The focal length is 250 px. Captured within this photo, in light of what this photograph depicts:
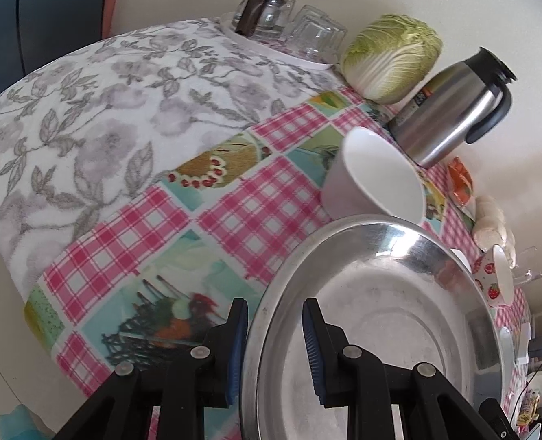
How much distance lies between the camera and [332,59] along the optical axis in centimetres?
42.9

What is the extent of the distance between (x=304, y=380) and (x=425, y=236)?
13.2 cm

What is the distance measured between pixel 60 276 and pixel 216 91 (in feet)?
0.86

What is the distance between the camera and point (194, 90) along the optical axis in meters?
0.27

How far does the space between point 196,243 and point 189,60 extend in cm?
28.4

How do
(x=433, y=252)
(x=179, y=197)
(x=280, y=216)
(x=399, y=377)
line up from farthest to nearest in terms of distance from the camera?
1. (x=280, y=216)
2. (x=179, y=197)
3. (x=433, y=252)
4. (x=399, y=377)

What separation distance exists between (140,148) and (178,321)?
0.16 m

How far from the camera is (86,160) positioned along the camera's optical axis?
7.00 inches

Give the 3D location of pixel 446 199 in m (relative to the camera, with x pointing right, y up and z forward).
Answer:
(0.335, 0.048, 0.394)

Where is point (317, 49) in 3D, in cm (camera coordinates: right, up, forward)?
(8.8, 33.3, 39.5)

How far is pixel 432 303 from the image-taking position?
0.16 meters

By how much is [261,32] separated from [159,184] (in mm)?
412

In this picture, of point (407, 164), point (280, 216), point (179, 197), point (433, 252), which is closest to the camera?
point (433, 252)

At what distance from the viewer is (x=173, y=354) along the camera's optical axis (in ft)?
0.45

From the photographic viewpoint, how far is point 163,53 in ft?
0.95

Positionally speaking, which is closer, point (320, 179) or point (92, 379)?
point (92, 379)

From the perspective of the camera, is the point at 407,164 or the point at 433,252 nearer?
the point at 433,252

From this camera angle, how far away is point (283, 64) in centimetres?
38.5

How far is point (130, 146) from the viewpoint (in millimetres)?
201

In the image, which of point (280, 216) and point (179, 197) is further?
point (280, 216)

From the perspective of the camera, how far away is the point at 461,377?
0.441 ft

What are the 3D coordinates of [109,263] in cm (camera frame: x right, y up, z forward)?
(-11.5, -2.9, 14.9)

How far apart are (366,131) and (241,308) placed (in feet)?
0.74
